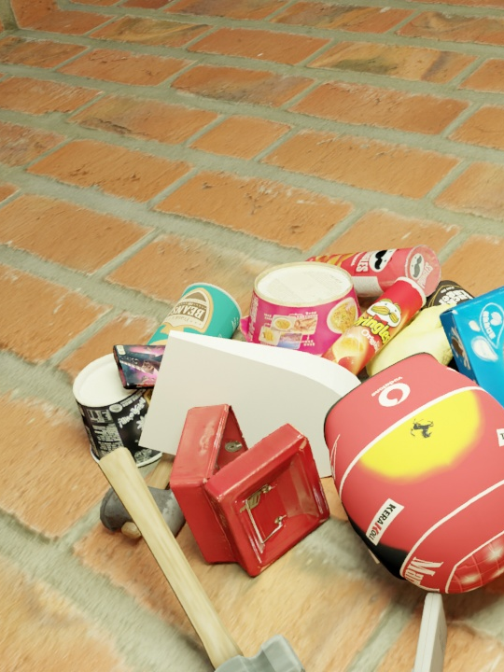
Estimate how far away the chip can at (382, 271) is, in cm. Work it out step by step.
Edge pixels: (308, 261), (430, 248)
Physical size across the line of sight ≈ 18.3 cm
Size in the image = √((430 − 308)² + (261 − 248)²) = 123 px
Focal length ≈ 860 px
Depth = focal length × physical size / size in the image = 860 × 18.3 / 123 = 128.0 cm
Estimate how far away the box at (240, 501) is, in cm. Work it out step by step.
Edge pixels: (228, 405), (228, 563)
Physical size across the line of sight ≈ 18.3 cm
Size in the image = 563 − 405 = 158 px
Depth = focal length × physical size / size in the image = 860 × 18.3 / 158 = 99.6 cm
